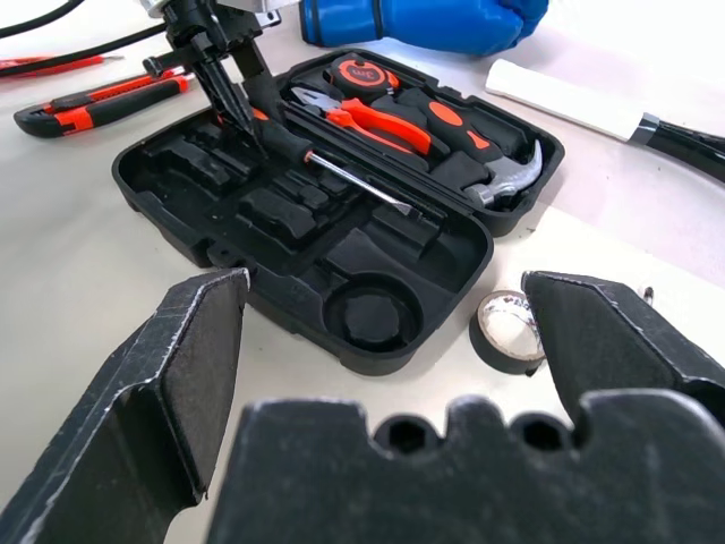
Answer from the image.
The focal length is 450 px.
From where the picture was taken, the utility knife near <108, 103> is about fourteen inches away.
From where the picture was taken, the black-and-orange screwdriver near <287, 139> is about thirteen inches away.
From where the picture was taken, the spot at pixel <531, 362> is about ten inches away.
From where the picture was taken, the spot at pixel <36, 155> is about fourteen inches away.
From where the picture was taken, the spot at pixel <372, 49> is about nineteen inches away.
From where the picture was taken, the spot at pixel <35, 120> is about thirteen inches away.
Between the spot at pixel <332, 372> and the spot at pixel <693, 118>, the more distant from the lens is the spot at pixel <693, 118>.
